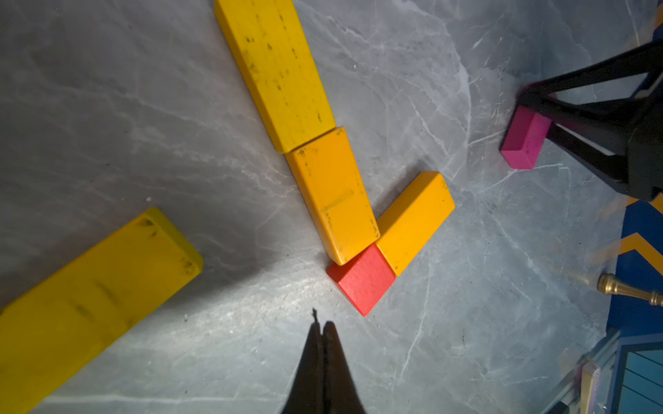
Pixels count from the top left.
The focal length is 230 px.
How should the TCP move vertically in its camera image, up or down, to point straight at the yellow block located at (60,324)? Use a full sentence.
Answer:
For pointing at the yellow block located at (60,324), the required shift in the wrist image is up.
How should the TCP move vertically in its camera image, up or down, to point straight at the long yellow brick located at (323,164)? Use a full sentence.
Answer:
For pointing at the long yellow brick located at (323,164), the required shift in the wrist image is up.
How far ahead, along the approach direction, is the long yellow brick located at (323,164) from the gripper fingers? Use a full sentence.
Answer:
Moving straight along its axis, the tool tip reaches the level of the long yellow brick located at (323,164) after 44 millimetres.
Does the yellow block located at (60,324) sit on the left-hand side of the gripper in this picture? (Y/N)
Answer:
Y
